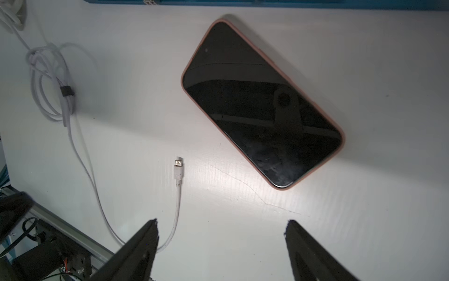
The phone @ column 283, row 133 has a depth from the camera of 14.1 centimeters.
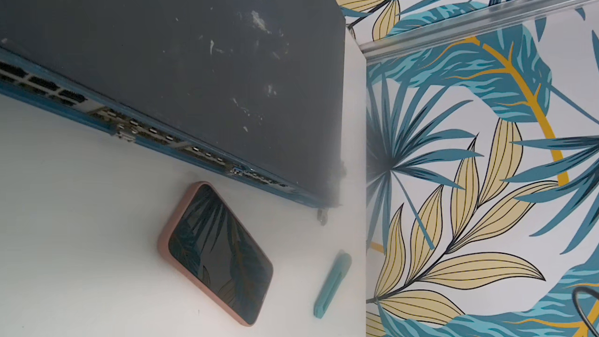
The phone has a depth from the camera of 28.2 centimeters.
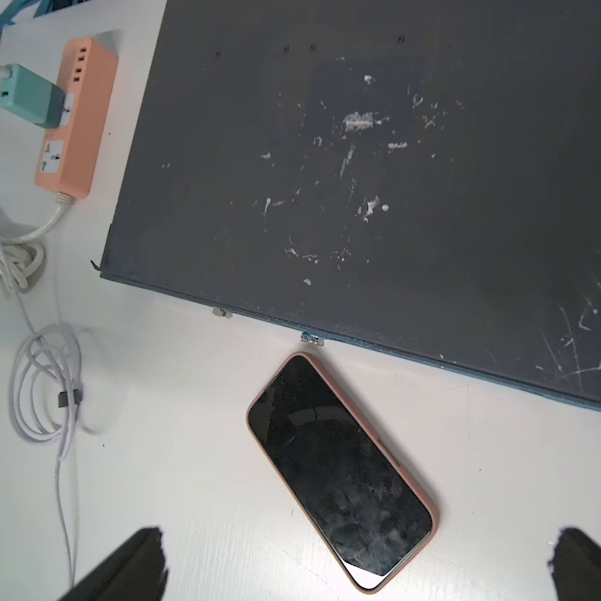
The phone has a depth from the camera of 26.7 centimeters.
